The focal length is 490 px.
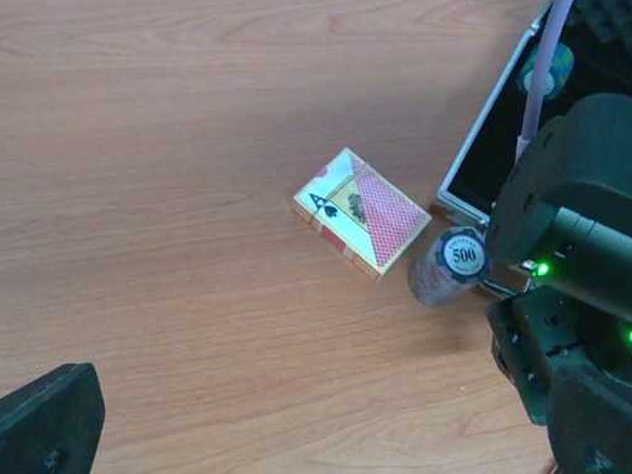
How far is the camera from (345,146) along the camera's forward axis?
42.1 cm

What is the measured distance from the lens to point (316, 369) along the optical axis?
0.353m

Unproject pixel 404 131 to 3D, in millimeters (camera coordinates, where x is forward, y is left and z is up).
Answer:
(431, -79, 94)

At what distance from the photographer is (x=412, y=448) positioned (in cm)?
33.9

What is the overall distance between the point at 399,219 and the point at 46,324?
0.268 m

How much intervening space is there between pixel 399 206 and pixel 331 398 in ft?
0.494

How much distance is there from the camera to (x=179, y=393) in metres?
0.340

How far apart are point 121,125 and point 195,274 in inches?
5.86

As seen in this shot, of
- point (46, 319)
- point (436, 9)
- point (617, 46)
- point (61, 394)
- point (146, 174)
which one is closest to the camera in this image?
point (61, 394)

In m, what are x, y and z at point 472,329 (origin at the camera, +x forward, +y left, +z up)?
(0.372, -0.119, -0.070)

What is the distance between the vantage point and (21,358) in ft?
1.115

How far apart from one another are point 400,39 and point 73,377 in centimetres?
45.8

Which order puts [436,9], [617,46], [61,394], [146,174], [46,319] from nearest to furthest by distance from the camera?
[61,394]
[46,319]
[146,174]
[617,46]
[436,9]

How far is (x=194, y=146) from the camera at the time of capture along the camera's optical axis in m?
0.410

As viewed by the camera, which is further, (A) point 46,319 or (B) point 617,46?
(B) point 617,46

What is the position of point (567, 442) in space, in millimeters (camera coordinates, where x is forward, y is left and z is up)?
(88, -45, -37)

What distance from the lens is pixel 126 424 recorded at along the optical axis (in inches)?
13.01

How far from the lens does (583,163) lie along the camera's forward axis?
141 mm

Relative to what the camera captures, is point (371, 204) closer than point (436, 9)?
Yes

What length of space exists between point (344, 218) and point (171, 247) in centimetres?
13.4

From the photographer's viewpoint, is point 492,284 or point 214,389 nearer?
point 214,389

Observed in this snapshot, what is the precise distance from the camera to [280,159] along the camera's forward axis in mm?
412

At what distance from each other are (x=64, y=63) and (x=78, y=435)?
1.417ft
